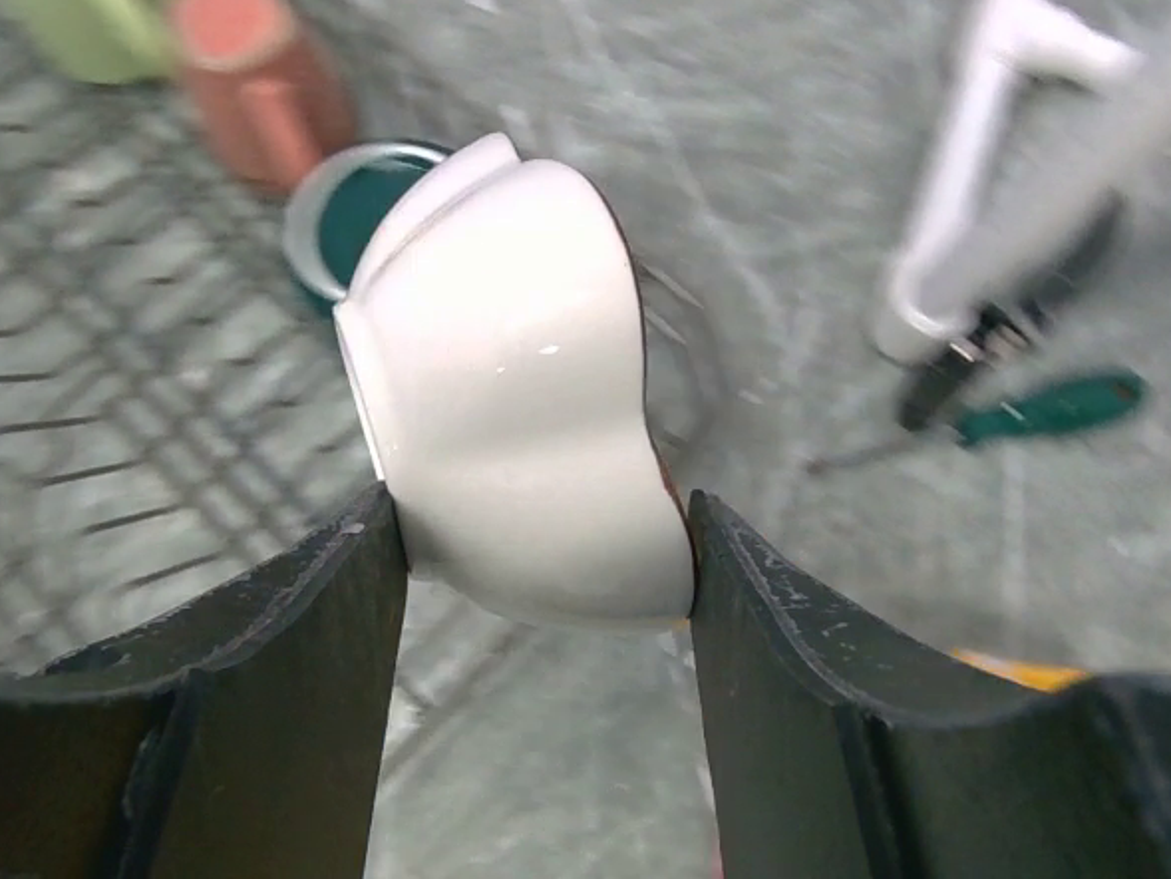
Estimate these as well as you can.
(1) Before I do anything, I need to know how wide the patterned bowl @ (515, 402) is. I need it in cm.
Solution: Around 4.3 centimetres.
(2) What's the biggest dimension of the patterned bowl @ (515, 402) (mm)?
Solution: Around 74 millimetres.
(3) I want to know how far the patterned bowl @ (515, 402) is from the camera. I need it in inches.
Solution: Around 4.8 inches.
